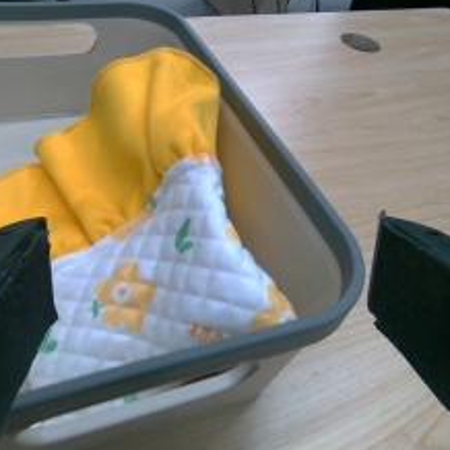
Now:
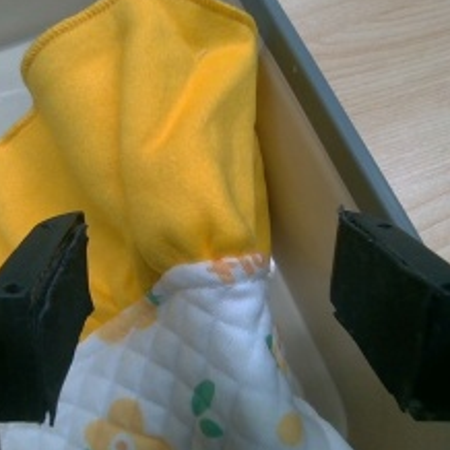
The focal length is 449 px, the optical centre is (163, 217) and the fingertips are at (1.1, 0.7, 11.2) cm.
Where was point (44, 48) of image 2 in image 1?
[106, 72]
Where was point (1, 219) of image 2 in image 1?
[54, 171]
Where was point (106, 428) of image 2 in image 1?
[111, 282]
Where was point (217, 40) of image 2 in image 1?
[199, 83]
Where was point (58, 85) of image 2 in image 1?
[114, 88]
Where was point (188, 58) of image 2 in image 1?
[185, 85]
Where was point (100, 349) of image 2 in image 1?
[110, 245]
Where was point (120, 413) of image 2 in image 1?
[123, 270]
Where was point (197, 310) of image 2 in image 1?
[184, 185]
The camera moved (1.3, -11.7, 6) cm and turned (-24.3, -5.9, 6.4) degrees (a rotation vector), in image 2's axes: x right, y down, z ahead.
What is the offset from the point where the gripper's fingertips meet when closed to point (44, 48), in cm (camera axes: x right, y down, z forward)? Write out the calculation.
Match in image 1: (106, 72)
Lens distortion: small
With the camera's turn undone = (106, 72) rotated by (24.3, 5.9, -6.4) degrees = (111, -178)
Shift in y = -178 - 48 = -226 px
Pixels from centre = -178 - 217 = -395 px
Depth = (focal length · move down - pixels from centre · move ahead) / shift = (449 · (-11.7) - (-395) · 6) / (-226) = (-5253.3 - (-2370)) / (-226) = -2883.3 / (-226) = 12.8 cm
Right of the camera = (x - centre x) · depth / focal length = (44 - 163) · 12.8 / 449 = -3.4 cm
Down from the camera = (y - centre y) · depth / focal length = (48 - 217) · 12.8 / 449 = -4.8 cm
From the fingertips = (right, down, depth) - fingertips = (-3.4, -4.8, 12.8) - (1.1, 0.7, 11.2) = (-4.5, -5.5, 1.6) cm
Would closing now pinch that exact spot? no
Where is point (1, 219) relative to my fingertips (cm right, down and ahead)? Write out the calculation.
Match in image 1: (54, 171)
Lens distortion: small
With the camera's turn undone = (54, 171) rotated by (24.3, 5.9, -6.4) degrees = (74, -28)
Shift in y = -28 - 219 = -247 px
Pixels from centre = -28 - 217 = -245 px
Depth = (focal length · move down - pixels from centre · move ahead) / shift = (449 · (-11.7) - (-245) · 6) / (-247) = (-5253.3 - (-1470)) / (-247) = -3783.3 / (-247) = 15.3 cm
Right of the camera = (x - centre x) · depth / focal length = (1 - 163) · 15.3 / 449 = -5.5 cm
Down from the camera = (y - centre y) · depth / focal length = (219 - 217) · 15.3 / 449 = 0.1 cm
From the fingertips = (right, down, depth) - fingertips = (-5.5, 0.1, 15.3) - (1.1, 0.7, 11.2) = (-6.6, -0.6, 4.1) cm
Would closing now pinch that exact spot? no
